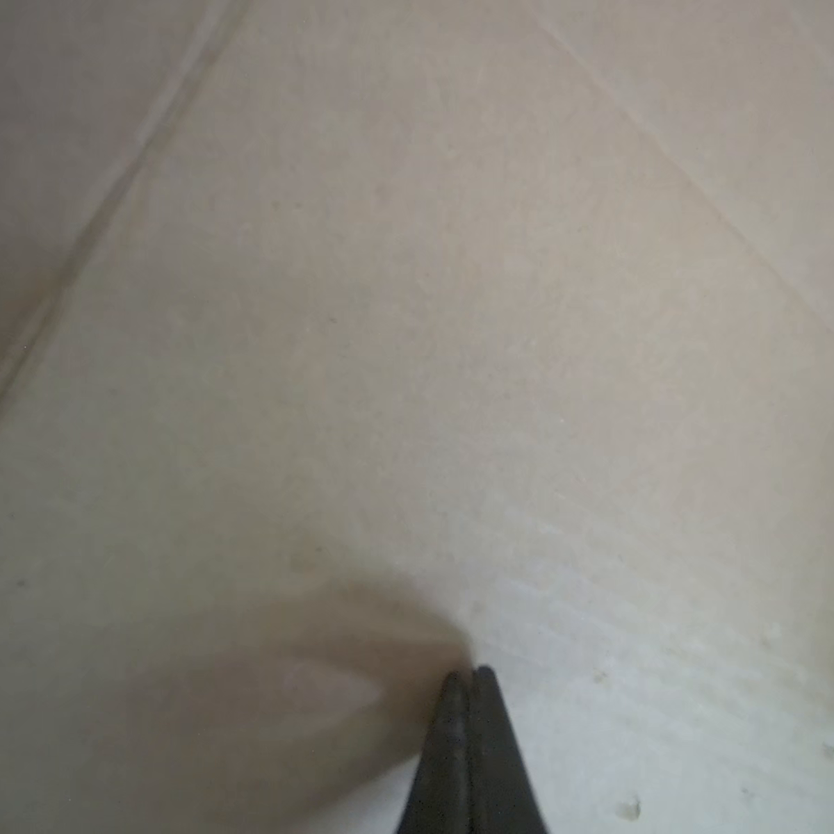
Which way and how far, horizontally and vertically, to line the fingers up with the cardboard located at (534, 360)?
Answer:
Roughly 1 inch right and 2 inches up.
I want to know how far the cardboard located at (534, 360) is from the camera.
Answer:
Roughly 4 inches.
